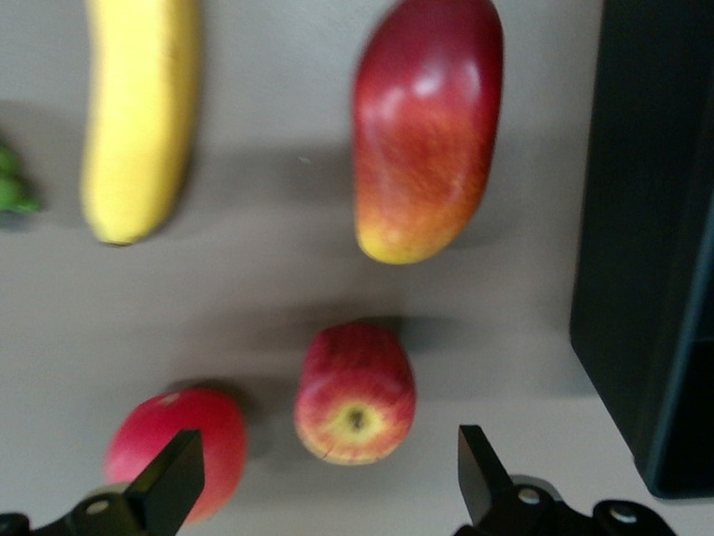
50 cm: is the spot at column 533, row 160 farther than that from the camera? Return JSON. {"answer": false}
Find the distance between the plain red fruit at column 223, row 433 and the camera. (in cm) Return JSON. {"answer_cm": 25.6}
Give the pixel coordinates of an apple. Return JSON. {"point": [355, 393]}
Along the viewing direction, how far away is the spot at column 273, row 156? (in cm) Return JSON. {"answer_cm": 22.6}
